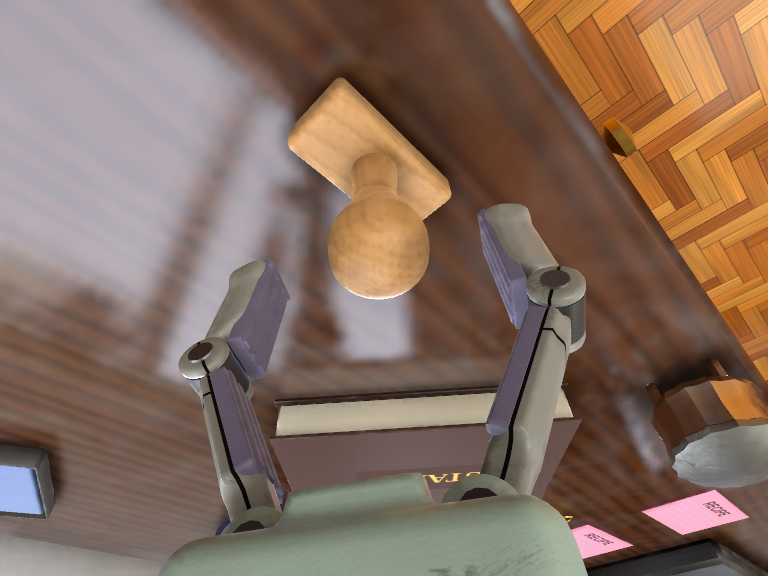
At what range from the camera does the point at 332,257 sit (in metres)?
0.133

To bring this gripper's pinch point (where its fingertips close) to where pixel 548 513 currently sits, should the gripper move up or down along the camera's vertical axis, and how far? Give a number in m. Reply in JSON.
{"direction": "down", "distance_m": 0.030}

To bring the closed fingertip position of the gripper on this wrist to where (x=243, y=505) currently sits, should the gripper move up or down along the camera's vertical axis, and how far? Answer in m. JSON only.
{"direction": "down", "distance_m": 0.041}

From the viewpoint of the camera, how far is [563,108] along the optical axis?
17.6 centimetres

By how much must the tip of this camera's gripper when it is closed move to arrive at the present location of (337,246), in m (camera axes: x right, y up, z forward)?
(-0.012, 0.008, 0.000)

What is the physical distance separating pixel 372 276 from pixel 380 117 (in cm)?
6.9

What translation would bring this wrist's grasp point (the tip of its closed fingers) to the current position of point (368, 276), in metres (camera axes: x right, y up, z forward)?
(-0.003, 0.000, 0.000)

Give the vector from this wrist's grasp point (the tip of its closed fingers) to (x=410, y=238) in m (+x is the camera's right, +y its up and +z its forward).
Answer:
(0.009, 0.010, -0.001)

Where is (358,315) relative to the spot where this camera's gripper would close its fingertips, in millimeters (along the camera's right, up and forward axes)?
(-13, -19, 124)

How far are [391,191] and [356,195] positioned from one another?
12 millimetres

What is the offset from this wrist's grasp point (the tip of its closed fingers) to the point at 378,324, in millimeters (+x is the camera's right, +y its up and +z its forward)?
(-1, -24, 130)

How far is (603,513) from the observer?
503mm

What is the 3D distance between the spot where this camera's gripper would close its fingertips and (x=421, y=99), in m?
0.080

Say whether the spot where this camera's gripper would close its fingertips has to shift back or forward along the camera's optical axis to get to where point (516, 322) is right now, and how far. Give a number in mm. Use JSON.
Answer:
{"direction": "back", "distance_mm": 22}

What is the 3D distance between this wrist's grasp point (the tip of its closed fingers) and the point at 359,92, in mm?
79

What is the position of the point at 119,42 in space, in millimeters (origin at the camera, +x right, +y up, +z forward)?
(-89, 82, 152)

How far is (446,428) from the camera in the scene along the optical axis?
289 millimetres

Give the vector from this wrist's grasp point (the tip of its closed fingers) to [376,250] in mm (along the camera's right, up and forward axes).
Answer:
(0, 7, -3)

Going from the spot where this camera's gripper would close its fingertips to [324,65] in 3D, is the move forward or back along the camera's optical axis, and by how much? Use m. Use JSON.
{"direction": "forward", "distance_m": 0.031}

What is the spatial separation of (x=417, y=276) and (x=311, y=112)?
0.236 ft
